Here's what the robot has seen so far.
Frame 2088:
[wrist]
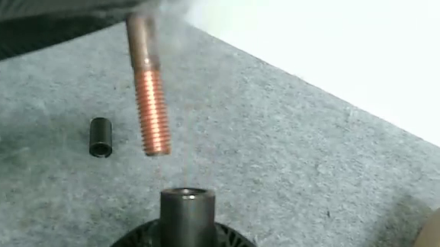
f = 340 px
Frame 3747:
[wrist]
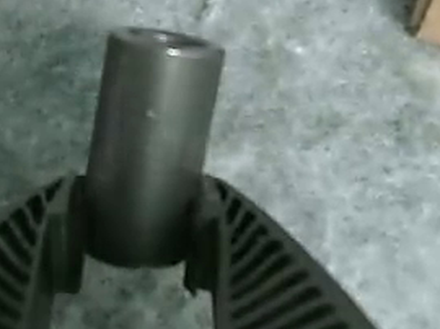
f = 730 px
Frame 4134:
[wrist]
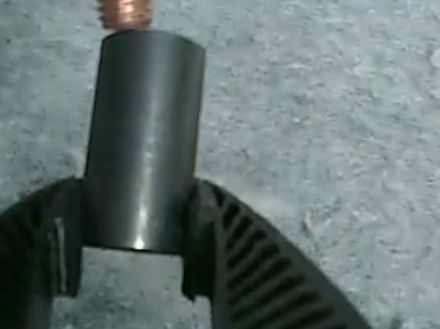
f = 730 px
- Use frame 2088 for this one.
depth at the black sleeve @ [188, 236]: 11.6 cm.
